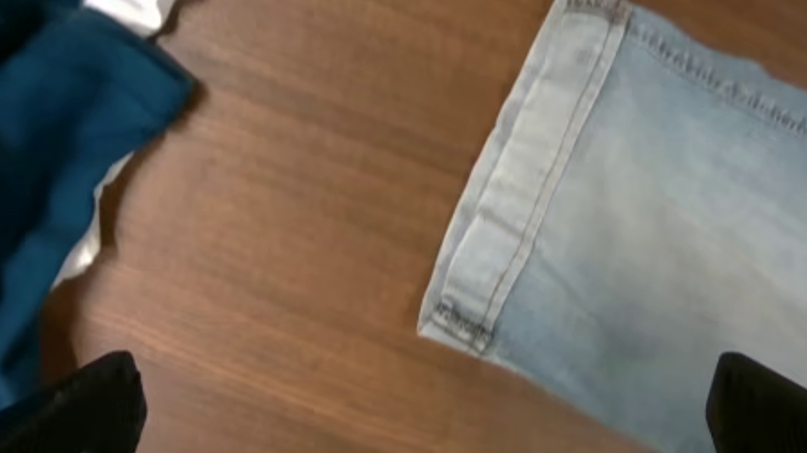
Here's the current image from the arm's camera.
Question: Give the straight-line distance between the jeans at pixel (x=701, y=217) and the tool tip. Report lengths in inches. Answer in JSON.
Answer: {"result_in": 10.6}

